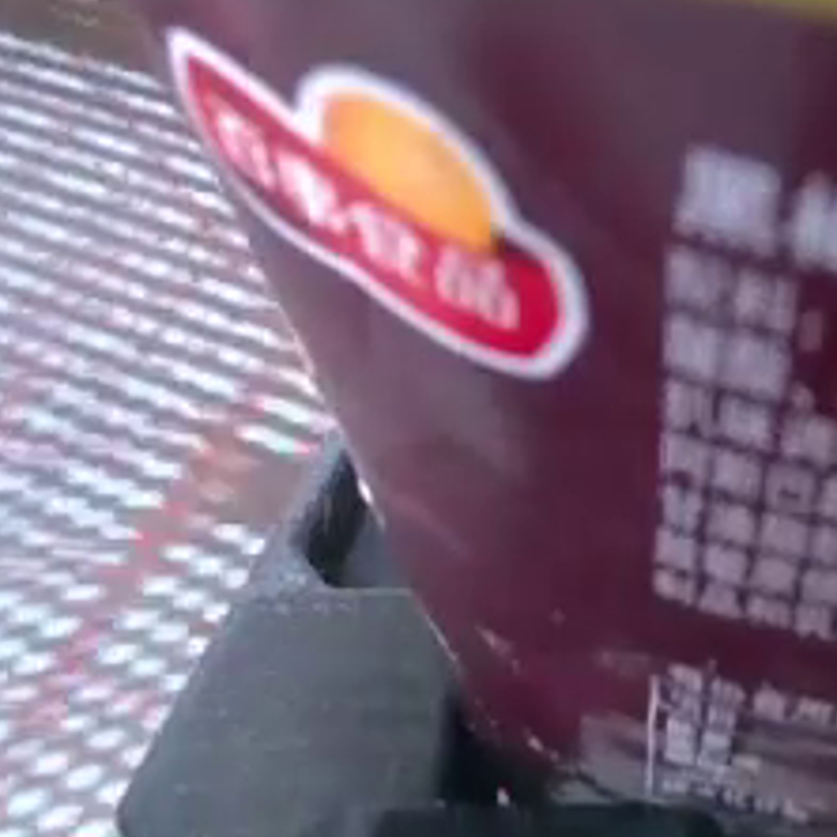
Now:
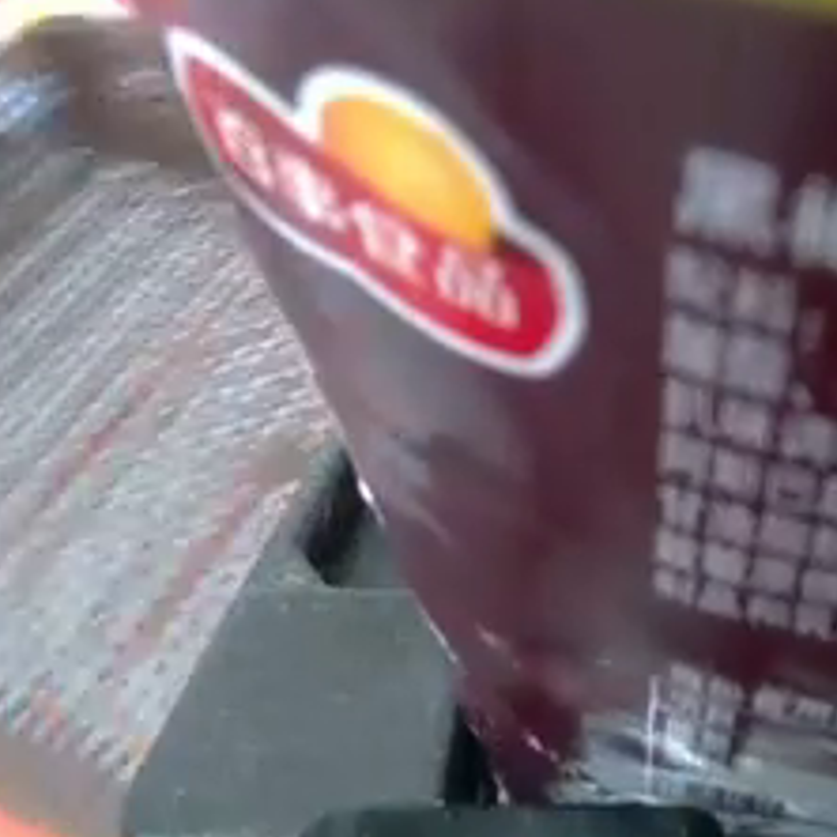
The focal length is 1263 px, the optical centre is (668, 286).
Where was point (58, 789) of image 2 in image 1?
out of view
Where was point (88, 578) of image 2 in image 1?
out of view
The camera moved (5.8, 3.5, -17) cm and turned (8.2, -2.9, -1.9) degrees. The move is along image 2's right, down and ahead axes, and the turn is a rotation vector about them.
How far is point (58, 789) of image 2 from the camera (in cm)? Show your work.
In image 1: out of view, so can't triangulate
Depth by eye ≈ 44.3 cm
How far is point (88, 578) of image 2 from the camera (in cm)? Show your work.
In image 1: out of view, so can't triangulate
Depth by eye ≈ 52.3 cm
